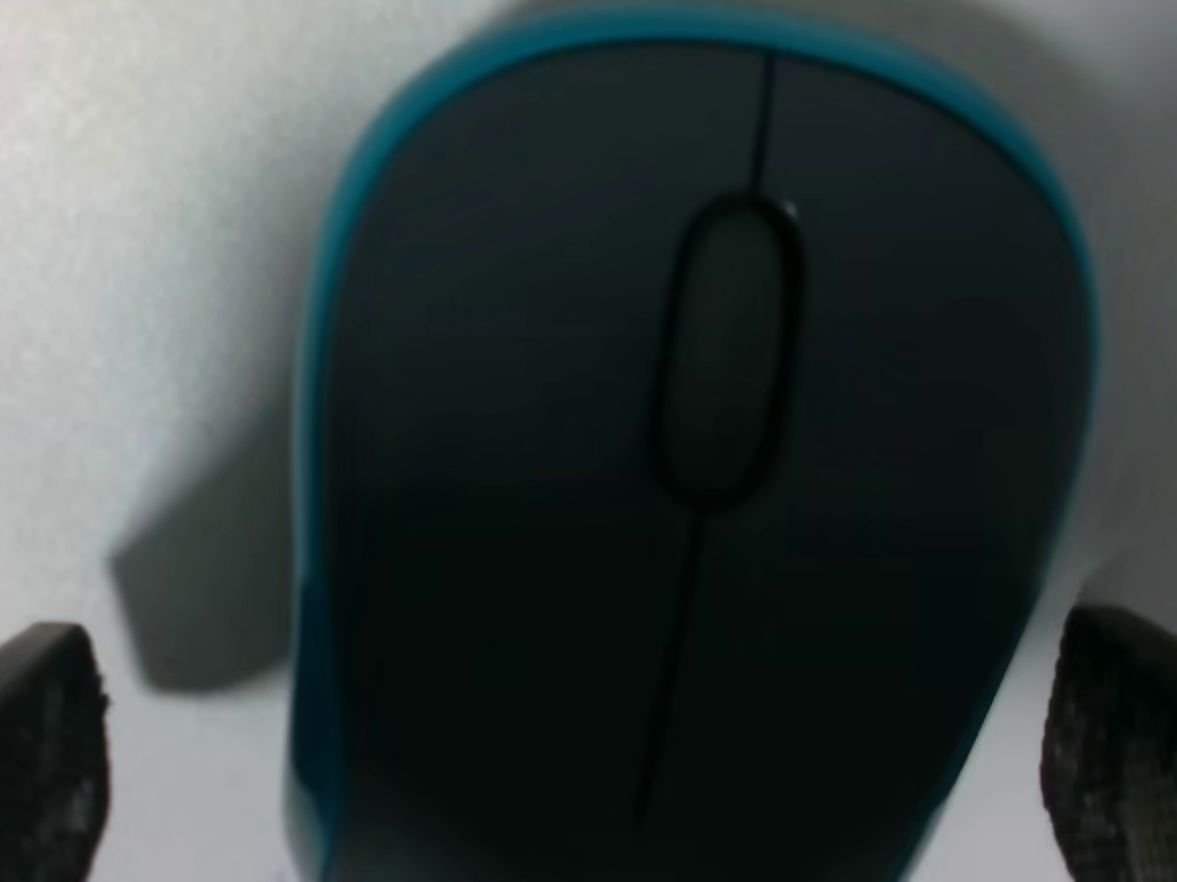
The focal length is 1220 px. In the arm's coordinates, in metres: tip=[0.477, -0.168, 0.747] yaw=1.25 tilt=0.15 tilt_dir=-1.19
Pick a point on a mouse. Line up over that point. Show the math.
Mouse: at (696, 372)
Where the gripper would land: (581, 620)
Offset right in the picture ≈ 0.009 m
Offset up in the picture ≈ 0.043 m
Picture right, in the arm's axes = (cos(yaw), sin(yaw)) = (cos(1.25), sin(1.25)) = (0.315, 0.949)
Picture up, in the arm's axes = (-sin(yaw), cos(yaw)) = (-0.949, 0.315)
Move = offset right × picture right + offset up × picture up = 0.009 × (0.315, 0.949) + 0.043 × (-0.949, 0.315) = (-0.038, 0.022) m
New position = tip + move = (0.477, -0.168) + (-0.038, 0.022) = (0.439, -0.146) m
Distance to move = √((-0.038)² + 0.022²) = 0.044 m
Lined up before moving (within 0.02 m)? 0.044 ≥ 0.02, so no
